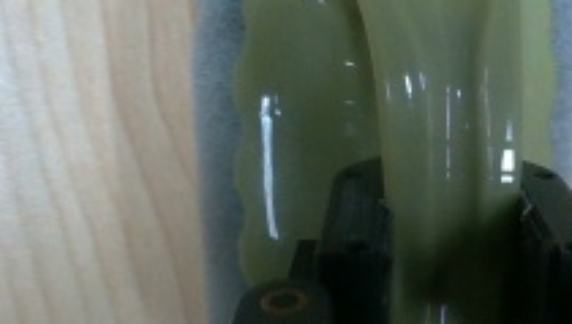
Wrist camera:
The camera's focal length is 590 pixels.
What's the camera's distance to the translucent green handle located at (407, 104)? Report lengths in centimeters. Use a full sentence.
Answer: From the viewpoint of this photo, the translucent green handle located at (407, 104) is 8.4 cm away.
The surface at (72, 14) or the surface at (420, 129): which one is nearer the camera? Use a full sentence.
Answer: For the surface at (72, 14) versus the surface at (420, 129), closer to the camera is the surface at (420, 129).
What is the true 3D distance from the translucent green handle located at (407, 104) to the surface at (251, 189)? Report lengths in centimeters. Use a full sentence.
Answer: From the translucent green handle located at (407, 104) to the surface at (251, 189) it is 4.8 cm.
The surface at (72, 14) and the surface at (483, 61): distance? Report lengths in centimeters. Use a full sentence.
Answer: A straight line from the surface at (72, 14) to the surface at (483, 61) would be 9.2 cm long.
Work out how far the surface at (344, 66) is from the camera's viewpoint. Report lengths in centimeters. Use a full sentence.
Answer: From where the picture was taken, the surface at (344, 66) is about 9.8 cm away.
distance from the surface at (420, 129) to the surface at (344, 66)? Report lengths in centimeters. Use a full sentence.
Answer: The estimated distance from the surface at (344, 66) to the surface at (420, 129) is 2.0 cm.
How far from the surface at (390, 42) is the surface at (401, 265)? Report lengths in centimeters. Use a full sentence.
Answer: The estimated distance from the surface at (390, 42) to the surface at (401, 265) is 3.3 cm.
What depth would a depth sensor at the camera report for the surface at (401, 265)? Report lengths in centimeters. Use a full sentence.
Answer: The photo places the surface at (401, 265) at a depth of 8.7 cm.
